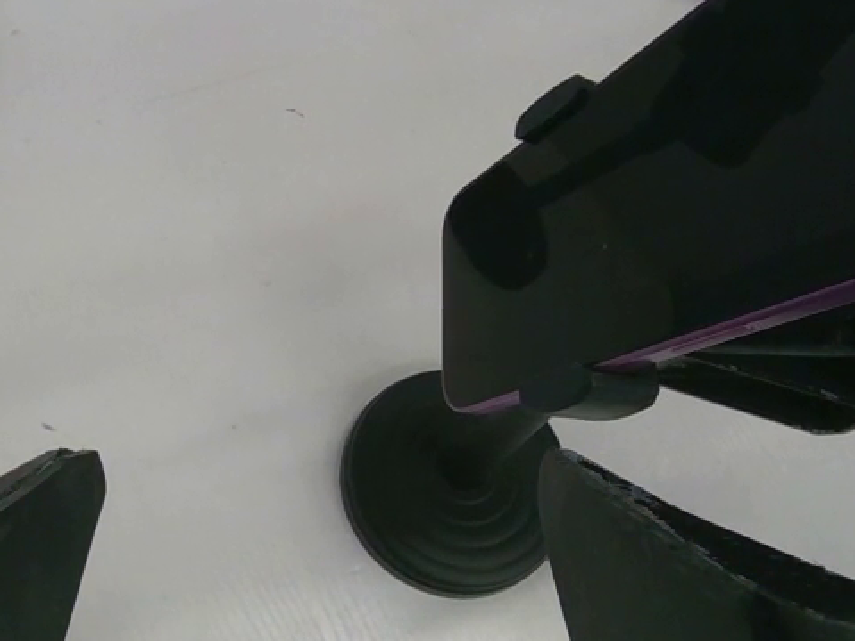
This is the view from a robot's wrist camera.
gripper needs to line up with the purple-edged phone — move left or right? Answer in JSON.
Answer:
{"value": "right"}
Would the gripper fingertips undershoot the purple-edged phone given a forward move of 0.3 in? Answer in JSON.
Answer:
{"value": true}
